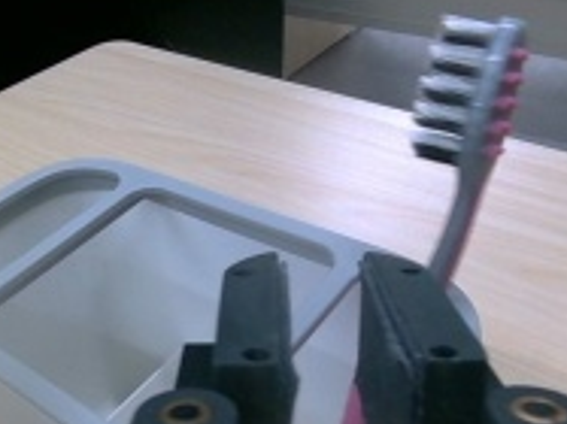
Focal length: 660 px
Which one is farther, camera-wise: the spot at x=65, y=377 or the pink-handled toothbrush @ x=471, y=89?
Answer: The spot at x=65, y=377 is the more distant one.
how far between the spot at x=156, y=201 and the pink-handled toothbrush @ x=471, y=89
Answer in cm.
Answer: About 12.3 cm apart.
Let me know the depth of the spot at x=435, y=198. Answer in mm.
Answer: 373 mm, roughly.
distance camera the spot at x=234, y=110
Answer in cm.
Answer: I'd say 48.1 cm.
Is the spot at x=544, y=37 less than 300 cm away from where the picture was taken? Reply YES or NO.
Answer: YES
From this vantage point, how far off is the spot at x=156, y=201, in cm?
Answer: Around 20.1 cm.
